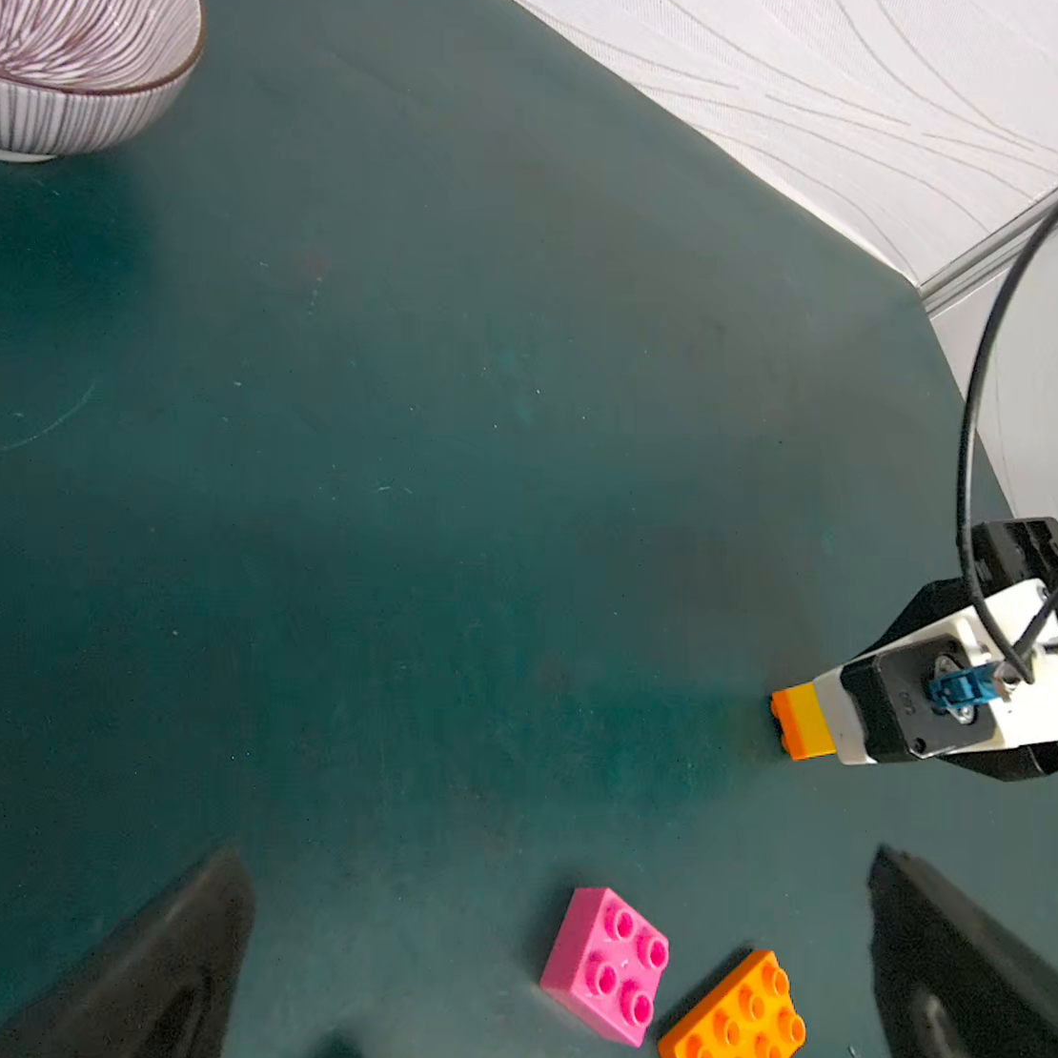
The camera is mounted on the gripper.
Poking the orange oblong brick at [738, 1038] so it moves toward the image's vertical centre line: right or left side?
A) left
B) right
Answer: B) right
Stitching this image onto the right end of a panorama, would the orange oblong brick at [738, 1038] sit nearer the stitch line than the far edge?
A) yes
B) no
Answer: B) no
